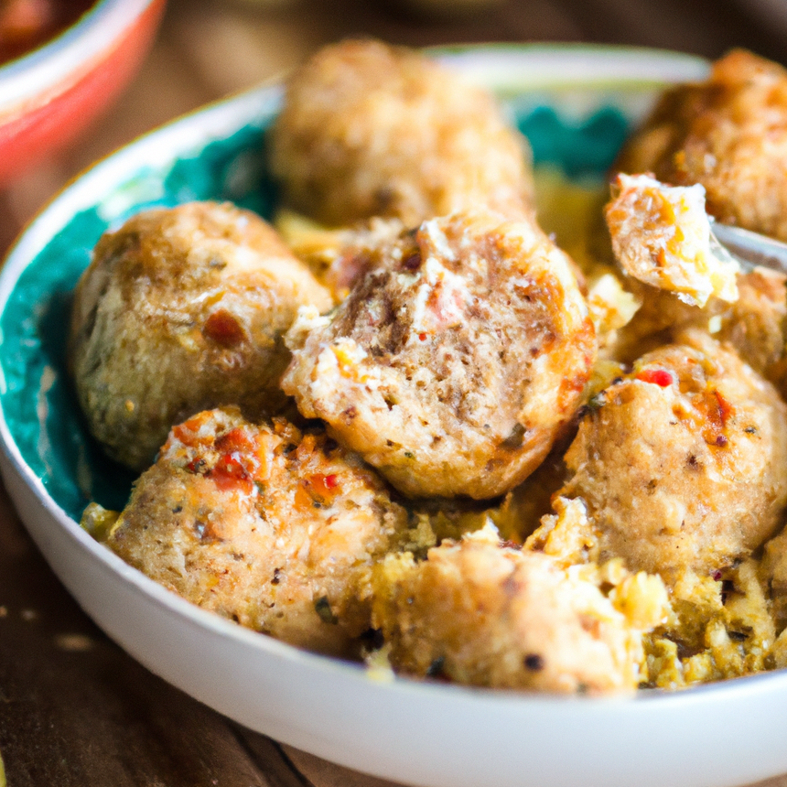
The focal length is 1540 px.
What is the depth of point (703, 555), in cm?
22.1
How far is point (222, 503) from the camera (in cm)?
21.7
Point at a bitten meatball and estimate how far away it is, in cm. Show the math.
Position in the image: (451, 358)
Endpoints: (330, 428), (575, 282)
Span in the image = sqrt((575 - 330)**2 + (428 - 282)**2) = 285 px
Real span ~ 4.1 cm
Depth = focal length * real span / span in the image = 1540 * 4.1 / 285 = 22.2 cm
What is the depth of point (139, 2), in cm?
30.2
